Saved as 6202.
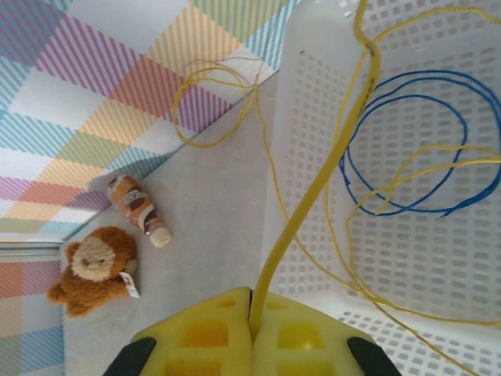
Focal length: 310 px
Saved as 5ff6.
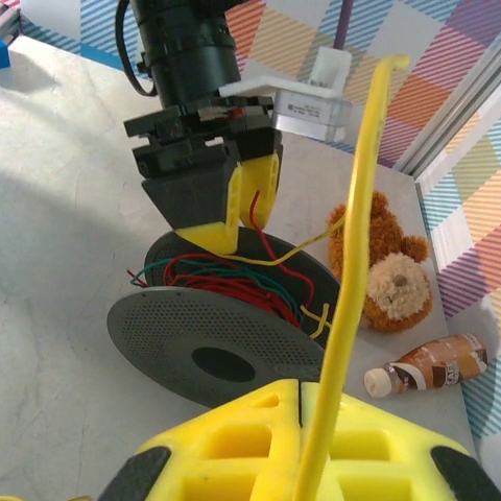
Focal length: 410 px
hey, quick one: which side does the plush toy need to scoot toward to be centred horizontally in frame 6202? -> Right.
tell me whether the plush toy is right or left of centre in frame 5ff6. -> Right.
